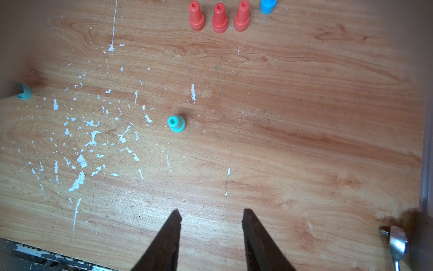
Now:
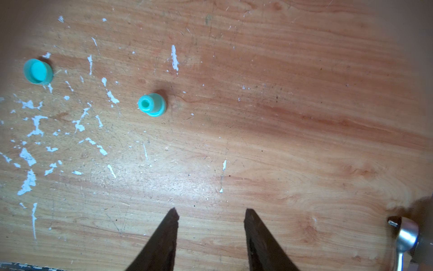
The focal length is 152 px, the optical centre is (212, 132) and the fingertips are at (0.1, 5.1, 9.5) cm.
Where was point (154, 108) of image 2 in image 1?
[178, 125]
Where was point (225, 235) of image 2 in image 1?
[230, 237]
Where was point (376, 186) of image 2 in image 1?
[362, 195]
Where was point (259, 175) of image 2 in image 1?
[258, 181]
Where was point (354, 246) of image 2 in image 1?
[352, 256]
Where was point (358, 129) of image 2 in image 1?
[338, 145]
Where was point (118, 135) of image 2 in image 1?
[149, 146]
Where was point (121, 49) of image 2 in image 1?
[157, 87]
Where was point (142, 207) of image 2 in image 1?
[161, 206]
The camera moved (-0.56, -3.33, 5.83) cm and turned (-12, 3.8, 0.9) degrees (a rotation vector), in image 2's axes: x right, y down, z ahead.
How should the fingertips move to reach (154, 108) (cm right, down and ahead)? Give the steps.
Same point in image 1: (178, 125)
Lens distortion: small, but non-square pixels can throw off triangulation
Depth ≈ 16.4 cm
Right of the camera ≈ -6.2 cm
Down from the camera ≈ -2.4 cm
Offset = (right, down, depth) − fingertips = (-6.2, -2.4, 16.4) − (0.1, 5.1, 9.5) = (-6.3, -7.5, 6.9) cm
Is that point where the fingertips would close? no
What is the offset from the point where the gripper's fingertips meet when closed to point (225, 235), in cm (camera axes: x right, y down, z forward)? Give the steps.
Same point in image 1: (230, 237)
Lens distortion: small
With the camera's turn undone = (230, 237) rotated by (12, -3.8, -0.9) degrees = (220, 195)
Parallax in y = 195 − 235 = -40 px
Pixels from centre = 195 − 132 = 63 px
Depth = (focal length × move down − pixels from centre × move ahead) ÷ parallax = (152 × (-3.33) − 63 × 5.83) ÷ (-40) = (-506.16 − 367.29) ÷ (-40) = -873.45 ÷ (-40) = 21.8 cm
Right of the camera ≈ 2.0 cm
Down from the camera ≈ 13.9 cm
Offset = (right, down, depth) − fingertips = (2.0, 13.9, 21.8) − (0.1, 5.1, 9.5) = (1.9, 8.8, 12.3) cm
Is that point where the fingertips would close? no
